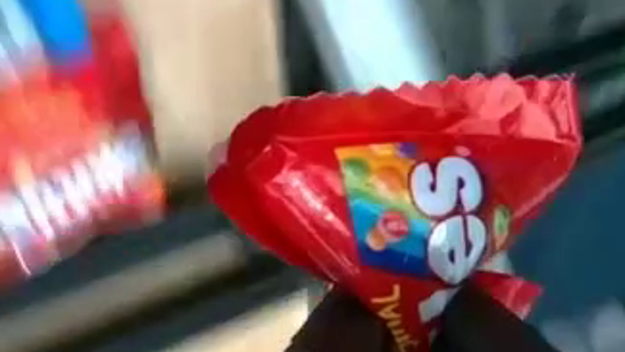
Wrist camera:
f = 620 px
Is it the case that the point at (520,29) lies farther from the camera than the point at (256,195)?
yes

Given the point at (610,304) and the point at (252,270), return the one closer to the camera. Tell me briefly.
The point at (252,270), I think.

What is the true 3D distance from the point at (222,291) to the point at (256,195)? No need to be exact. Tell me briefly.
Straight line: 173 mm.

